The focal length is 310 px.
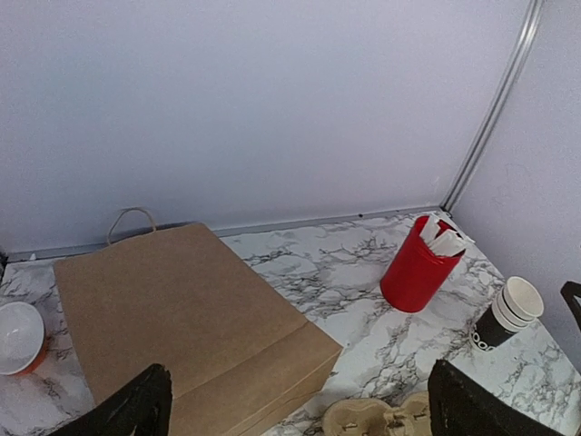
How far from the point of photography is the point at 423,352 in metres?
0.472

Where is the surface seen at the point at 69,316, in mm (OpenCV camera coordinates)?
(-263, 107, 278)

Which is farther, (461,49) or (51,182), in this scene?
(461,49)

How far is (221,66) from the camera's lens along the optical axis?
1.372 ft

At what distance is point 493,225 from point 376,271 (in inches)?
17.83

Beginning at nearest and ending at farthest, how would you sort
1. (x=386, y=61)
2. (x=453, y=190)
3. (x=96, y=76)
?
1. (x=96, y=76)
2. (x=386, y=61)
3. (x=453, y=190)

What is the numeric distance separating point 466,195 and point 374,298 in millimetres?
539

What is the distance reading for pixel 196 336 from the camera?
1.012ft

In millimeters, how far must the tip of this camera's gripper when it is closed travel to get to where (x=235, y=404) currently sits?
210

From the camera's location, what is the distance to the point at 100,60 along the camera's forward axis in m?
0.332

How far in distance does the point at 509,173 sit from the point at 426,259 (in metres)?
0.495

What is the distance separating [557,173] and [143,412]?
87.6cm

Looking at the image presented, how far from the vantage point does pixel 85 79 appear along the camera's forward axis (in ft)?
1.110

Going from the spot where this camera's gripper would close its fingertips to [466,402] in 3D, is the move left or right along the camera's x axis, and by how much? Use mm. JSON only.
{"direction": "right", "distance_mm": 46}

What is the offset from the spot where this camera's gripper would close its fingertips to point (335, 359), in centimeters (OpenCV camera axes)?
(4.5, 10.6, 24.3)

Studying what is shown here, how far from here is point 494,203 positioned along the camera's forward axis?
2.491 feet

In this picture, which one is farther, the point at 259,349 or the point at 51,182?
the point at 51,182

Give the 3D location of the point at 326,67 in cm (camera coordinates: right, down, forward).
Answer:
(5.2, -27.0, 48.2)

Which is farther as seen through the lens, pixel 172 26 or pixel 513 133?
pixel 513 133

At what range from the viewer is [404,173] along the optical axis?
2.428 feet

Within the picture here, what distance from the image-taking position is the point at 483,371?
45.1 cm

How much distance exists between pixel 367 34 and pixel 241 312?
49.1 centimetres

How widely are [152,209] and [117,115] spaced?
0.191m

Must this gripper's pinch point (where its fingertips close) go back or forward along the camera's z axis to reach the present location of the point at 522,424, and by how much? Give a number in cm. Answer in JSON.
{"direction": "back", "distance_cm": 4.5}

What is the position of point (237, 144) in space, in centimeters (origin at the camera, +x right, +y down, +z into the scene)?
(-10.3, -13.8, 51.8)

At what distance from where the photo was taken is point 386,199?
2.549 feet

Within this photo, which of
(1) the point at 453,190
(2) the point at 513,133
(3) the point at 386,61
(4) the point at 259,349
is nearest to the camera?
(4) the point at 259,349
